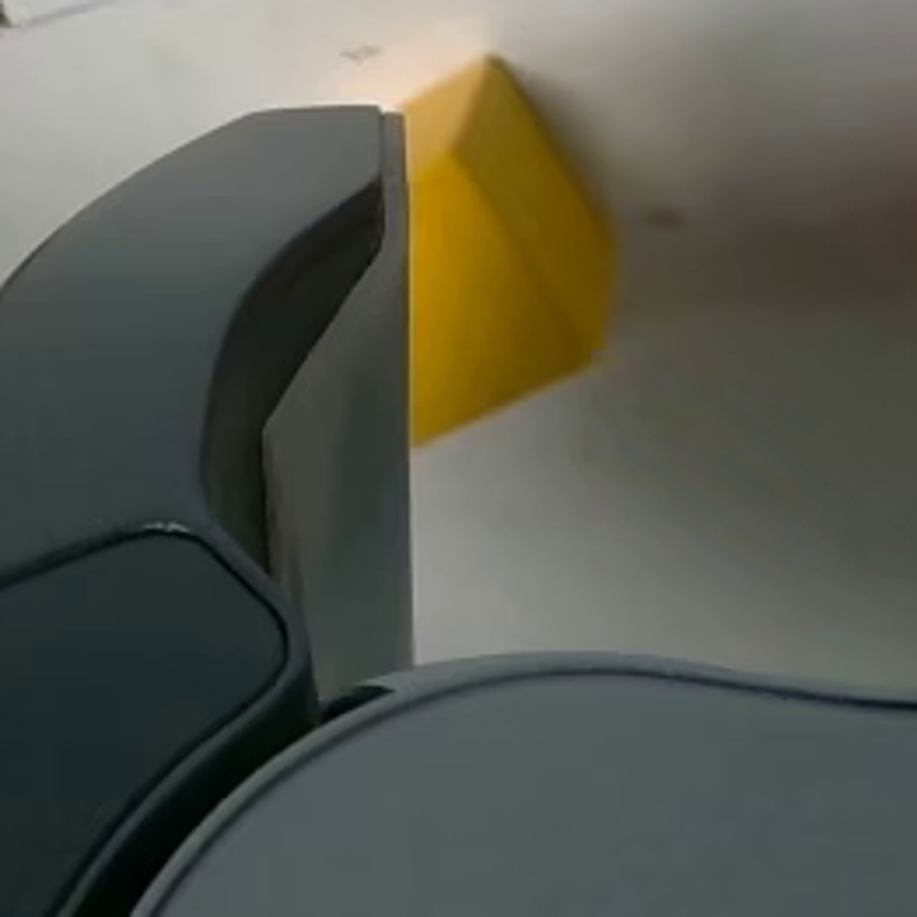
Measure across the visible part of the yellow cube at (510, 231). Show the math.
True size ≈ 5.5 cm
Endpoints: (505, 67), (516, 399)
Apparent size = √((516 − 505)² + (399 − 67)²) = 332 px
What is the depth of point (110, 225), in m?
0.105
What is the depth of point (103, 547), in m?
0.077
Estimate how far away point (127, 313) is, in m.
0.095
